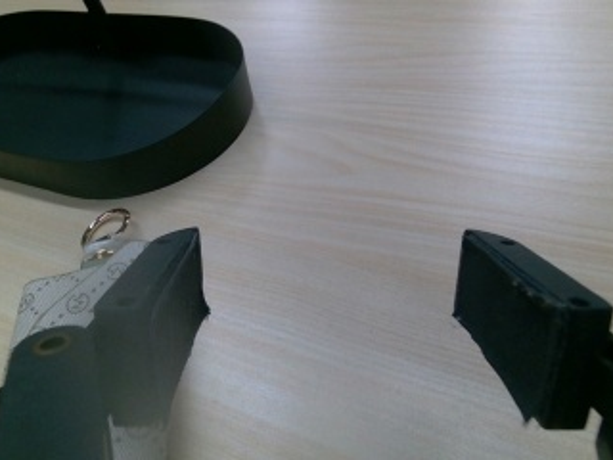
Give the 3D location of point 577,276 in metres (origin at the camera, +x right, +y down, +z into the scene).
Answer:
(0.111, 0.019, 0.173)

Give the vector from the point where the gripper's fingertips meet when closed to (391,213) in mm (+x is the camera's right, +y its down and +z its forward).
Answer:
(36, -14, 91)

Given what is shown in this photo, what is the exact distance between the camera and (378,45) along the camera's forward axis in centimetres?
30.1

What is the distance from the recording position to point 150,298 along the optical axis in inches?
2.79

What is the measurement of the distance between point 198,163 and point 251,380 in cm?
12.8

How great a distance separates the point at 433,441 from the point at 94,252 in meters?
0.165

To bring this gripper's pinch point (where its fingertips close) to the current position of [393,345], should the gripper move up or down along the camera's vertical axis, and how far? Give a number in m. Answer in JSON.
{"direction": "down", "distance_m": 0.039}

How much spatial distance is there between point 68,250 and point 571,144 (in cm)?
26.7

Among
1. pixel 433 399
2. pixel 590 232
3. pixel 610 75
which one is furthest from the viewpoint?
pixel 610 75

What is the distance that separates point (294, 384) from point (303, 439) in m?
0.020

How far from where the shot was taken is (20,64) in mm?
348

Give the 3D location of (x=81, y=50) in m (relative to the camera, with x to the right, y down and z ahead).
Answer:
(-0.193, -0.154, 0.348)

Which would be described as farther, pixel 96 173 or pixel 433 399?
pixel 96 173

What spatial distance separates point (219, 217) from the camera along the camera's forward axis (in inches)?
8.44

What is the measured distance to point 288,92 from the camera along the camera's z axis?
277 millimetres

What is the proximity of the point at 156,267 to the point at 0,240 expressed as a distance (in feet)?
0.641

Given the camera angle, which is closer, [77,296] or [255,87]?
[77,296]

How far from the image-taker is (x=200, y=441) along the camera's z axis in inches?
5.82

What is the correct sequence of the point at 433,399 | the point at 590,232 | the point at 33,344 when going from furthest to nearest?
the point at 590,232
the point at 433,399
the point at 33,344

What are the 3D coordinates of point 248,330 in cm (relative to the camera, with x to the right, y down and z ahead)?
(-2.5, 4.2, 17.4)

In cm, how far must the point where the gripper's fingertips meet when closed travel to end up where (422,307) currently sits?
7.7

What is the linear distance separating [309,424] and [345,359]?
28 millimetres

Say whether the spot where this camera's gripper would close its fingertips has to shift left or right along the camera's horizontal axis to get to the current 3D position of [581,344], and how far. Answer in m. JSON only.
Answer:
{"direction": "right", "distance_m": 0.039}

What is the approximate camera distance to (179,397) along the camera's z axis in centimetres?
15.9

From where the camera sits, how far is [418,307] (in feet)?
0.565

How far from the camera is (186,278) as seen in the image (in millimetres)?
89

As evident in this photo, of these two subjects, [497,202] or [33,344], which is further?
[497,202]
